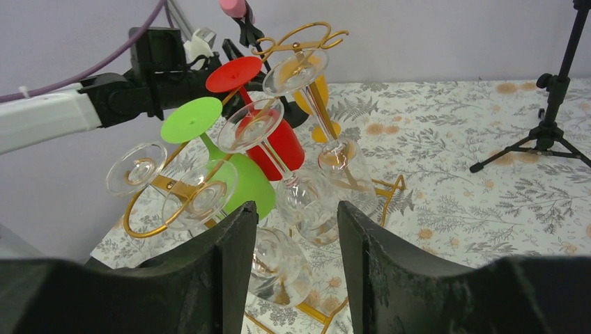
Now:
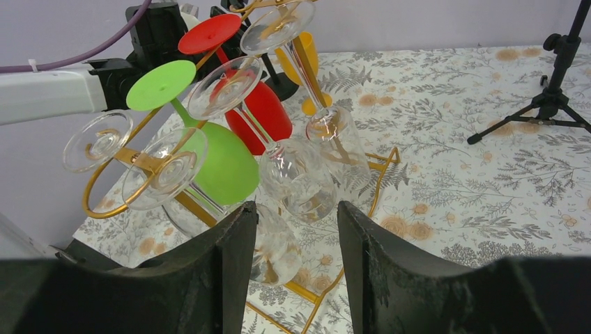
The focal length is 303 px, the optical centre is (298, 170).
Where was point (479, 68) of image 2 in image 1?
[480, 100]
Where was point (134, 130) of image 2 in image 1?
[168, 159]
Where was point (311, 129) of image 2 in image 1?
[322, 159]
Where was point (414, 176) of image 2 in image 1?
[419, 202]
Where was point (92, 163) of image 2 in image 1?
[132, 189]
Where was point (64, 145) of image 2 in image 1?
[87, 167]
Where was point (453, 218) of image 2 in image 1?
[457, 243]
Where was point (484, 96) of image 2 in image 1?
[485, 127]
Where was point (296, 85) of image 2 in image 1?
[306, 114]
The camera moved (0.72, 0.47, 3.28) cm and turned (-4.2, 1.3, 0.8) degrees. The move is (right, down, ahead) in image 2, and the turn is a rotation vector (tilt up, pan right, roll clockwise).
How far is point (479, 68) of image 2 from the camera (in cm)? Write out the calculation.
In image 1: (480, 100)
Lens distortion: small
Without the rotation = (480, 100) rotated by (4.2, -1.3, -0.8) degrees = (473, 75)
Disparity in y = 75 - 68 = 7 px, too small to triangulate
Estimated depth ≈ 61.8 cm
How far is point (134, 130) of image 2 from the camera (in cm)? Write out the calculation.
In image 1: (168, 159)
Lens distortion: small
Without the rotation = (168, 159) rotated by (4.2, -1.3, -0.8) degrees = (159, 138)
Disparity in x = 159 - 134 = 25 px
Pixels from centre = 159 - 298 = -139 px
Depth = (focal length * move right - pixels from centre * move ahead) / disparity = (303 * 0.72 - (-139) * 3.28) / 25 = (218.16 - (-455.92)) / 25 = 674.08 / 25 = 27.0 cm
